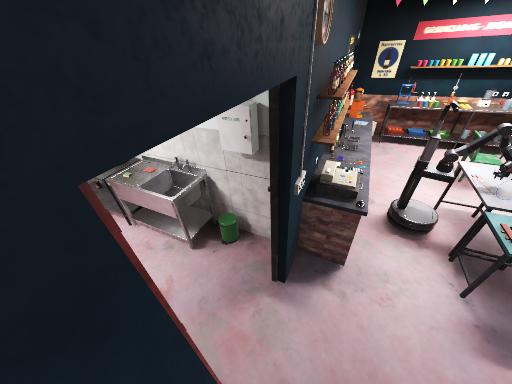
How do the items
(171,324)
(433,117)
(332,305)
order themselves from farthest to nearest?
(433,117)
(332,305)
(171,324)

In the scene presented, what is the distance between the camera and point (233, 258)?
2614 mm

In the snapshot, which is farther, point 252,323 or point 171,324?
point 252,323

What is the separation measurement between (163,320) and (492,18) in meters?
6.67

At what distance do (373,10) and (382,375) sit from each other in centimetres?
622.8

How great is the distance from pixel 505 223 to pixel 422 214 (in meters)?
0.85

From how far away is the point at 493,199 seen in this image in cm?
204.6

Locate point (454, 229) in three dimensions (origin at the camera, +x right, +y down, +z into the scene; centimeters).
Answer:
(275.8, 52.1, 279.5)

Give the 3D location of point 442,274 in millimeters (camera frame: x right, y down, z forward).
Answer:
(2122, 939, 2288)

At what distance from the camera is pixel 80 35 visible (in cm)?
25.5

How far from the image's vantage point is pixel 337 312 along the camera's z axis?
2032 millimetres

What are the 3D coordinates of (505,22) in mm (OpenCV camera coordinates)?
(4595, -3122, 3704)

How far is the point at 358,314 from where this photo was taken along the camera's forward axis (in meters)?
2.01

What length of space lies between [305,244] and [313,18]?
2.17 meters

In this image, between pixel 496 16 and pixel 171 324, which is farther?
pixel 496 16

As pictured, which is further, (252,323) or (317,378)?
(252,323)

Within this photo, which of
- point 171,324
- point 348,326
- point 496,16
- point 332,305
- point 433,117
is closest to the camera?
point 171,324

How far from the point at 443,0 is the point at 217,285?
644.4 cm

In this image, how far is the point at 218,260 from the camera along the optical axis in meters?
2.60

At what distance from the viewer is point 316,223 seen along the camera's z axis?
7.395 ft

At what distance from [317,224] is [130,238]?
2682 mm

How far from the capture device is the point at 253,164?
222.8 centimetres

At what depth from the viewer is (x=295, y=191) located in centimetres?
164.2
